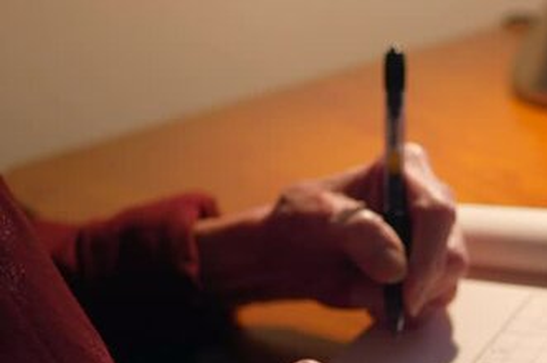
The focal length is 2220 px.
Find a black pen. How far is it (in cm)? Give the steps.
Pixel: (395, 177)
Opposite edges: (392, 48), (399, 332)
Apparent size = √((399 − 392)² + (332 − 48)²) = 284 px
Physical size ≈ 12.5 cm
Depth = focal length × physical size ÷ apparent size = 2220 × 12.5 ÷ 284 = 97.7 cm
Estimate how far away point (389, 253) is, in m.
0.96
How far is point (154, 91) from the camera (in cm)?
135.9
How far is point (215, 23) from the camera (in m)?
1.37
